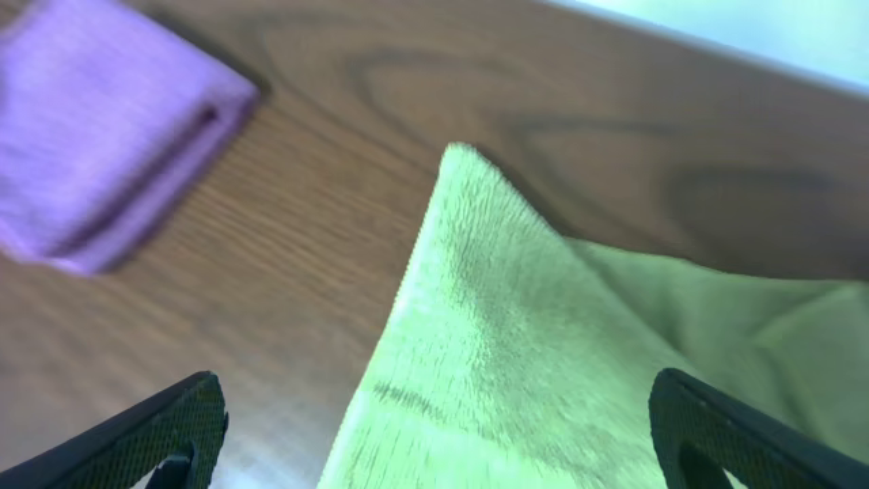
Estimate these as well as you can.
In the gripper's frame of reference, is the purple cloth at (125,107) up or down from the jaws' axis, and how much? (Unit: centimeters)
Move the gripper 4.0 cm up.

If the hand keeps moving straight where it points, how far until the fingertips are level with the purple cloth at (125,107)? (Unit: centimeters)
Around 17.1 cm to go.

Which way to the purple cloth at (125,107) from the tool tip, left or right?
Left, judging by the image.

